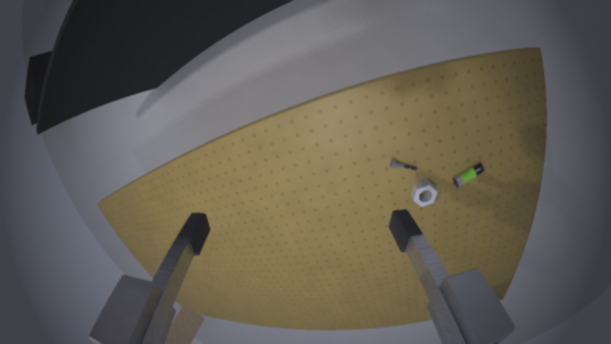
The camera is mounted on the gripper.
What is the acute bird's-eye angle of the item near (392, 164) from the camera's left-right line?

8 deg.

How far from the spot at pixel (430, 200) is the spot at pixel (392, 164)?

7.9 cm.

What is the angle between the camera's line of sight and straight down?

30 deg.

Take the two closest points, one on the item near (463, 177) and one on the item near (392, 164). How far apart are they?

6.1 cm.

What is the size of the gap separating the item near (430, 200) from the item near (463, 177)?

2.8 cm.

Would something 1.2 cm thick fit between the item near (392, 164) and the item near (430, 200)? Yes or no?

Yes.

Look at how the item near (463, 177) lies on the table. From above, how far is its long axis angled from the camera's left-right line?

39 deg.

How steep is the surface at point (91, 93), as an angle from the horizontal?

90 deg.

